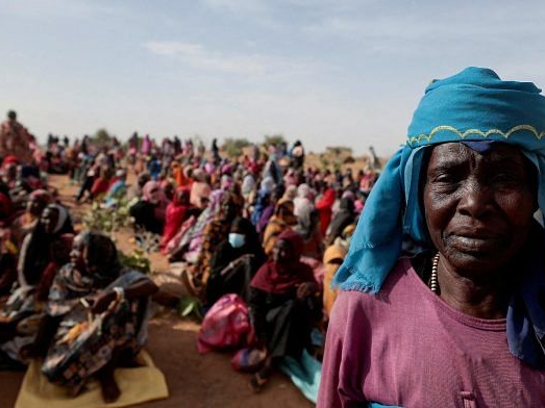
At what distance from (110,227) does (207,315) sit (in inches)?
244

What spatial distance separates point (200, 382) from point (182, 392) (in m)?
0.25

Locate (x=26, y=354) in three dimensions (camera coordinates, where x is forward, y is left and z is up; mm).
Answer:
(4630, 2381, -1464)

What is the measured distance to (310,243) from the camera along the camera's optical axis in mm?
8099

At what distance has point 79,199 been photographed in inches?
644

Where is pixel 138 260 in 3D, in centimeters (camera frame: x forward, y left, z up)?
(709, 202, -86)

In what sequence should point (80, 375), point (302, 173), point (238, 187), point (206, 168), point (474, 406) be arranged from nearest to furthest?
point (474, 406) < point (80, 375) < point (238, 187) < point (302, 173) < point (206, 168)

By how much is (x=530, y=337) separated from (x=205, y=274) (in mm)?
5546

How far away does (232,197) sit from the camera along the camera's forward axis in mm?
7030

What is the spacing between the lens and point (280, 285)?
4.97 meters

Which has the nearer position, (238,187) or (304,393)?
(304,393)

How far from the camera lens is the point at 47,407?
4.14 m

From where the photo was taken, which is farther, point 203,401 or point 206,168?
point 206,168

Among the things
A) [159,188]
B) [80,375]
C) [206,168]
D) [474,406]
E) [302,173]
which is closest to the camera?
[474,406]

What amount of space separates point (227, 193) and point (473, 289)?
6.04 metres

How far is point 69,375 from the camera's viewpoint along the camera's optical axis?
4.29 m

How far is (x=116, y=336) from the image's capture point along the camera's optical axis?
4.42 m

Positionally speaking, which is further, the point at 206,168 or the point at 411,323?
the point at 206,168

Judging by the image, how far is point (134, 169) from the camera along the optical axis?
27.1 metres

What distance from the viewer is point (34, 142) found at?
24763 millimetres

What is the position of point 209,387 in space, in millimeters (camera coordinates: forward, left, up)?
(4620, 617, -1830)

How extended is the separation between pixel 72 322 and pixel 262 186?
8115 mm

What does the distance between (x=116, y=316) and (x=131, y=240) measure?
651 centimetres
